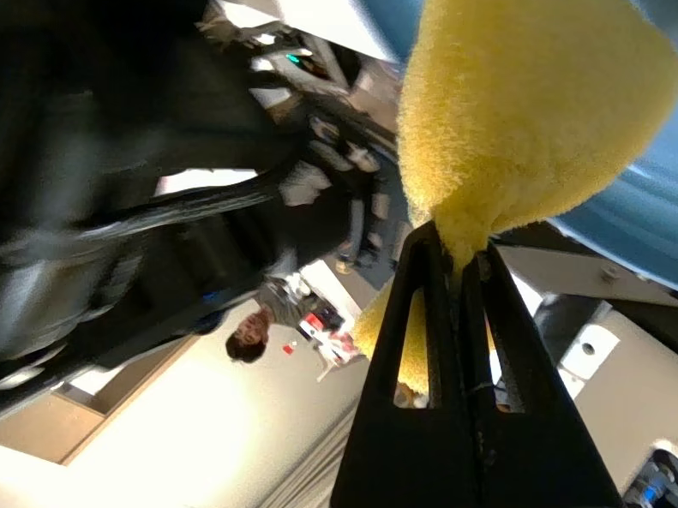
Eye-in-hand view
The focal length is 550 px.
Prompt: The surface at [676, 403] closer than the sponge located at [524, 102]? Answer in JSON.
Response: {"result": false}

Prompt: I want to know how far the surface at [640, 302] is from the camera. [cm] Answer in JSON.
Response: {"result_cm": 33.0}

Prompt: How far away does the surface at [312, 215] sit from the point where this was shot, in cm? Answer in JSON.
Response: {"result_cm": 42.9}

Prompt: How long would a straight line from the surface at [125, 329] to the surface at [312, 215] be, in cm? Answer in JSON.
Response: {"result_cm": 15.3}

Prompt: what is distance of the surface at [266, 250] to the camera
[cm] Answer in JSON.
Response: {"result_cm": 41.2}

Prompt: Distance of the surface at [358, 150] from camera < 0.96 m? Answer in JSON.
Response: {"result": true}

